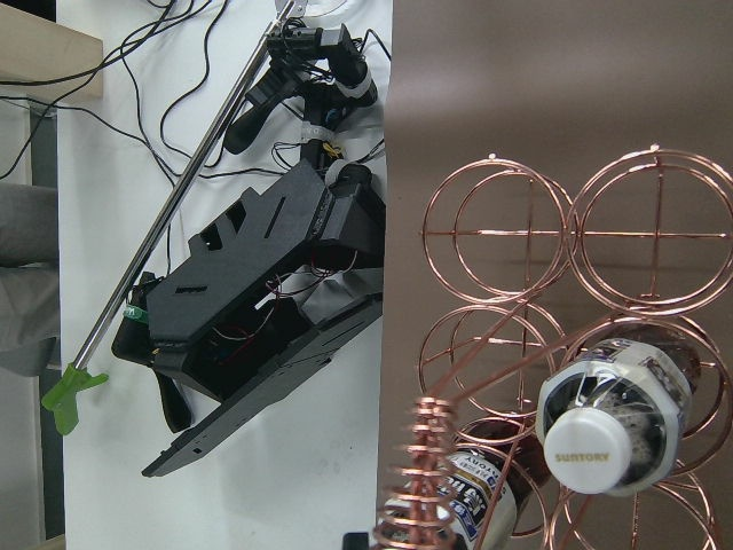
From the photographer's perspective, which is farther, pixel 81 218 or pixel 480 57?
pixel 81 218

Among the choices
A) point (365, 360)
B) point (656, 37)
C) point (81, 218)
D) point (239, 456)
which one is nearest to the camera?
point (656, 37)

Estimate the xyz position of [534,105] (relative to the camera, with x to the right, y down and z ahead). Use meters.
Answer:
(0.141, -0.145, 0.449)

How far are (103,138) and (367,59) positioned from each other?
19.70 inches

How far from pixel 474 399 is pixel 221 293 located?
0.266 metres

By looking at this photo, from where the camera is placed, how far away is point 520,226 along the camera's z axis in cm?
45.9

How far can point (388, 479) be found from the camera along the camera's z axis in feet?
1.735

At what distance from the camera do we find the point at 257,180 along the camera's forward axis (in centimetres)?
72.5

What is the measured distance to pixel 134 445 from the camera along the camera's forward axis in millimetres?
872

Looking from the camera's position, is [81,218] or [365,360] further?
[81,218]

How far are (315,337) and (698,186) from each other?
34.3cm

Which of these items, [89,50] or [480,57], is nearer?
[480,57]

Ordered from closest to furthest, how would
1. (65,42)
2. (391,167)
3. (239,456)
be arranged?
(391,167) → (239,456) → (65,42)

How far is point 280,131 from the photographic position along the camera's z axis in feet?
2.309

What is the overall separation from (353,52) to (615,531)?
1.658 ft

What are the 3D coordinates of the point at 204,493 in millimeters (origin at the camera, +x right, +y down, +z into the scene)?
(-244, 322, 798)

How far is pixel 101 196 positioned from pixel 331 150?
1.543 ft

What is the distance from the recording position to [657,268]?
0.410 meters

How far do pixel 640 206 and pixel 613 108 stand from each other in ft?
0.266

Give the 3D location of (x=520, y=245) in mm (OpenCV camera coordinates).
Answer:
(132, -28, 460)

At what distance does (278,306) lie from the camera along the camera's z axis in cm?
66.4

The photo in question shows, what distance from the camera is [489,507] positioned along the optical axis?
314 millimetres

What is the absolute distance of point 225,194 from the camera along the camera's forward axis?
2.473ft
